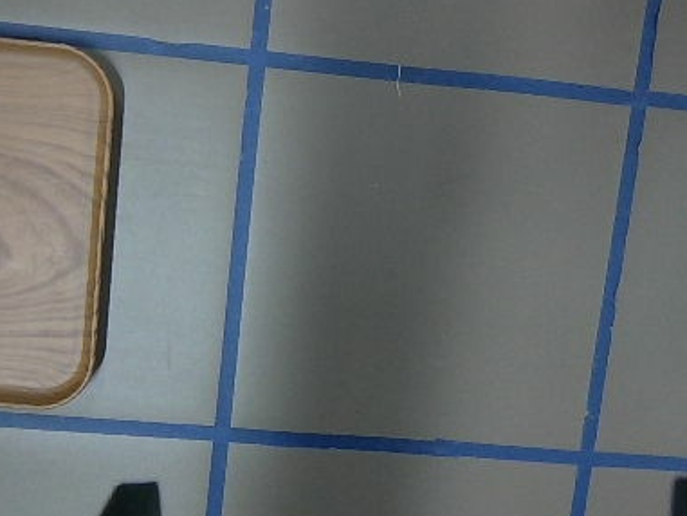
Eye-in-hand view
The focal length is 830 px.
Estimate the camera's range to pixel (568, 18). around 506 millimetres
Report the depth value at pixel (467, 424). around 555 millimetres
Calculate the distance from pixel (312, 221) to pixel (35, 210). around 169 millimetres
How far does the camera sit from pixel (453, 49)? around 505 millimetres
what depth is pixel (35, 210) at around 506 millimetres
